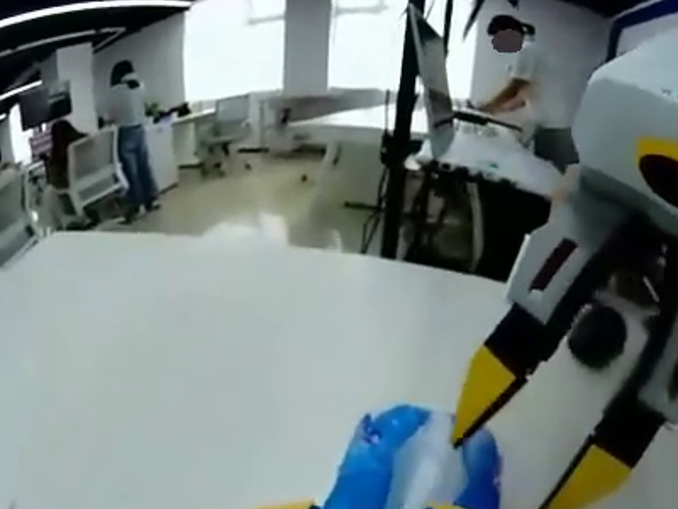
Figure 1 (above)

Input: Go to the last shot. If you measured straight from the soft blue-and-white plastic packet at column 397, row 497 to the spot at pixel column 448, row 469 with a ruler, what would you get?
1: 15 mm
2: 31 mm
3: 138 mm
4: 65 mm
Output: 2
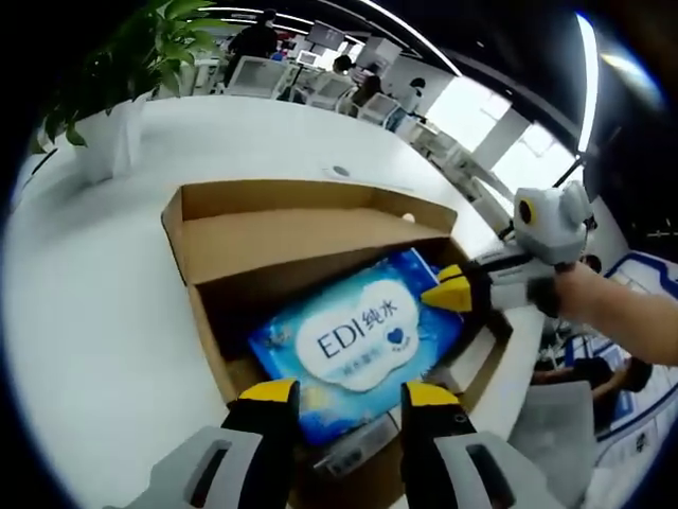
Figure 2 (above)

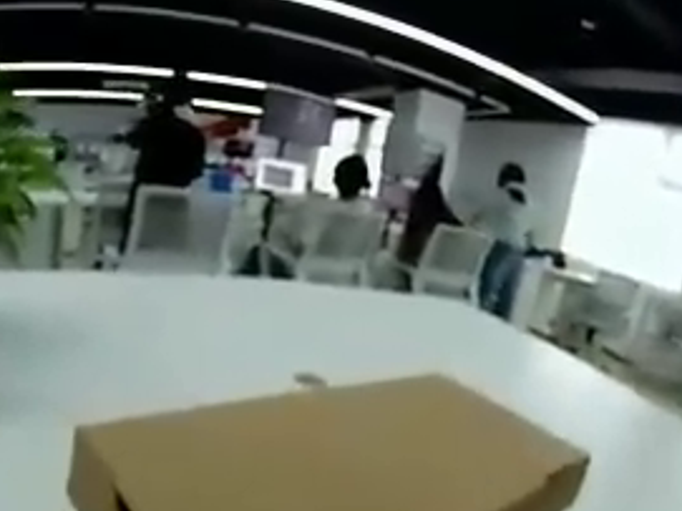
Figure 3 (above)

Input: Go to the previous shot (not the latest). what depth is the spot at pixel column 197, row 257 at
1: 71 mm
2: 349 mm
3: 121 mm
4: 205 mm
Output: 3
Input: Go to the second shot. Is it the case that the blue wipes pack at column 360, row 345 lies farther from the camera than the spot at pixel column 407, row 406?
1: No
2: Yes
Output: 2
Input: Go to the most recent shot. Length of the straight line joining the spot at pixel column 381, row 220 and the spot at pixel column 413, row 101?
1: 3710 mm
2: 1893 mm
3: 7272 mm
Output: 1
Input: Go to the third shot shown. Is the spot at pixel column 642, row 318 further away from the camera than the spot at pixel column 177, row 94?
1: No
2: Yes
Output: 2
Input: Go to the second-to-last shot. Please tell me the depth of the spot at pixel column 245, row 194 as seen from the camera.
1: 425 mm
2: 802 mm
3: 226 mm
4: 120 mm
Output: 3
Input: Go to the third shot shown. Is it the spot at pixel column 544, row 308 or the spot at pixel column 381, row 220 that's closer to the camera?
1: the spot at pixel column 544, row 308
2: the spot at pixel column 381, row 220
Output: 2
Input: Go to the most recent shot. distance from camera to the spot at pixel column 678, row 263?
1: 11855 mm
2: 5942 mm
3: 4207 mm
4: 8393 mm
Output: 3
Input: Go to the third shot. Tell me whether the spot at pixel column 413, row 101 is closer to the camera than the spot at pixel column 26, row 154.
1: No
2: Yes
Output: 1
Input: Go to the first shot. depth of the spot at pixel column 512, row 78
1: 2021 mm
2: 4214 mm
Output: 1
